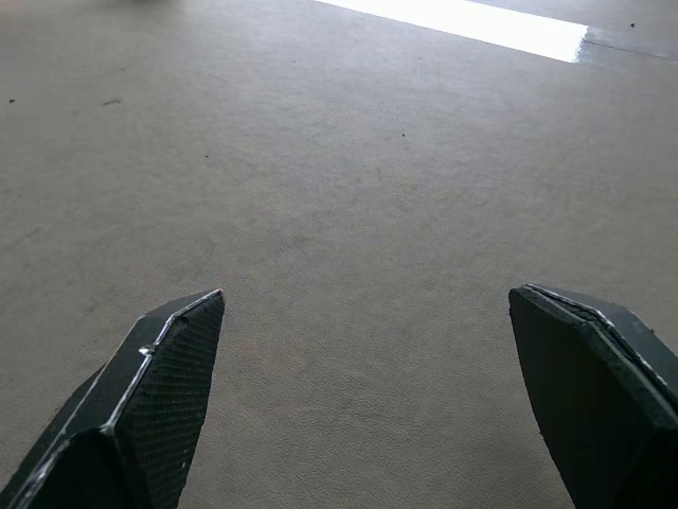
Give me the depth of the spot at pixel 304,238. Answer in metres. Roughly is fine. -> around 0.15 metres
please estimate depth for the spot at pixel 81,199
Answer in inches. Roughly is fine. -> around 7 inches
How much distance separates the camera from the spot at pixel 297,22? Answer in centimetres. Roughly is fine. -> around 28 centimetres
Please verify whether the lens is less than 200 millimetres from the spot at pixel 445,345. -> yes
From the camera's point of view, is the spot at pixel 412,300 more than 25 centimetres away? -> no
